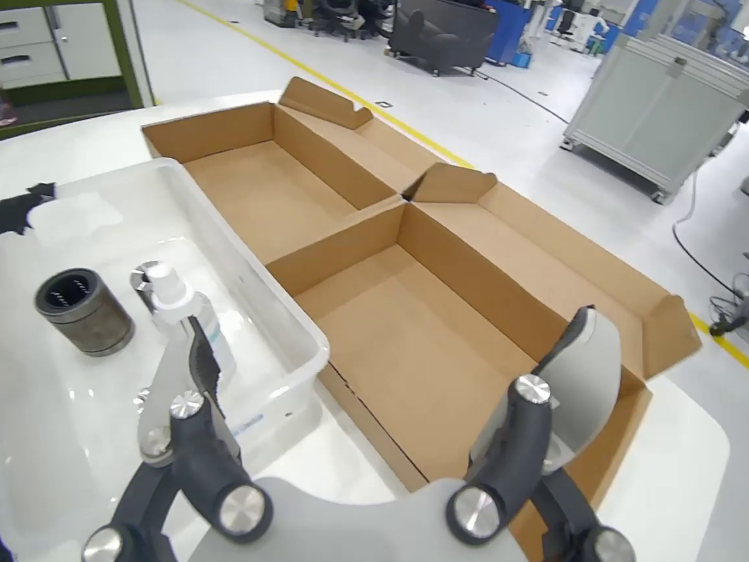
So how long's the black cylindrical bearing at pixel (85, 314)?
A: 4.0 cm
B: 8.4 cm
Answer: B
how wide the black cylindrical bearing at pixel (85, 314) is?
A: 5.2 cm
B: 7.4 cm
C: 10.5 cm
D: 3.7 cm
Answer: A
